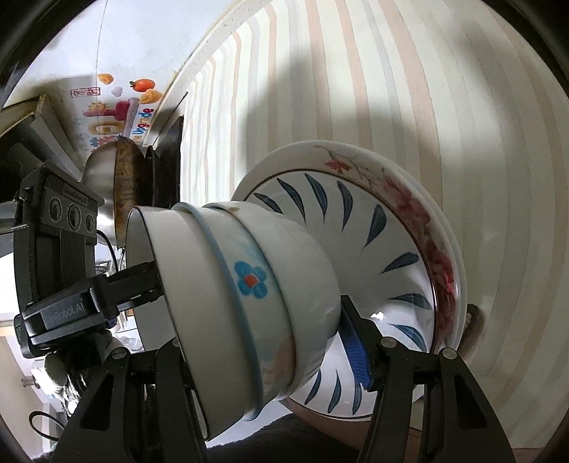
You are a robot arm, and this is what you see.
Q: The spot at (331, 375) is how far from the camera?
A: 14.0 cm.
Q: Determine the additional camera distance of the spot at (323, 120) over the spot at (170, 234).
A: By about 7.5 cm.
Q: Looking at this photo, what's the depth of the spot at (234, 89)?
A: 22.8 cm, roughly.
Q: I'm trying to figure out if the spot at (218, 242) or the spot at (281, 53) is closer to the camera. Which?
A: The spot at (218, 242) is closer to the camera.
